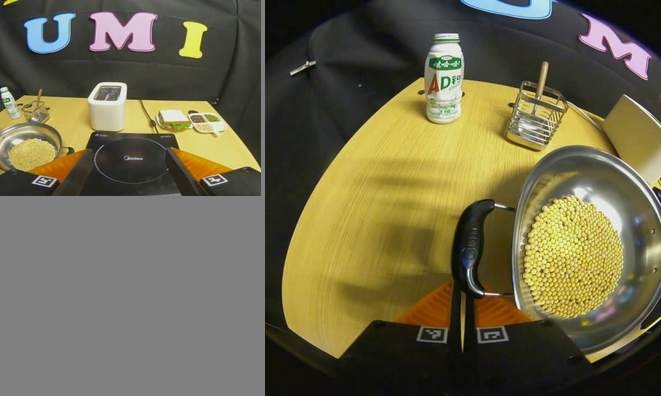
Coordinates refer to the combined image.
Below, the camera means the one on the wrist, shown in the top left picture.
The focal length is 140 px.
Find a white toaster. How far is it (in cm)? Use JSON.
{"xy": [107, 106], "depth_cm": 42.4}
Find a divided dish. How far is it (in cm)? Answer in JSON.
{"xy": [207, 122], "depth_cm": 51.1}
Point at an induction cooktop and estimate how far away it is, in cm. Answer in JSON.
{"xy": [128, 167], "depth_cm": 31.0}
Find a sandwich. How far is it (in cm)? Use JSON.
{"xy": [173, 118], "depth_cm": 49.6}
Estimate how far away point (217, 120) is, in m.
0.52
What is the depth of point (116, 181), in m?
0.27
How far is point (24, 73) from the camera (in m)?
0.72
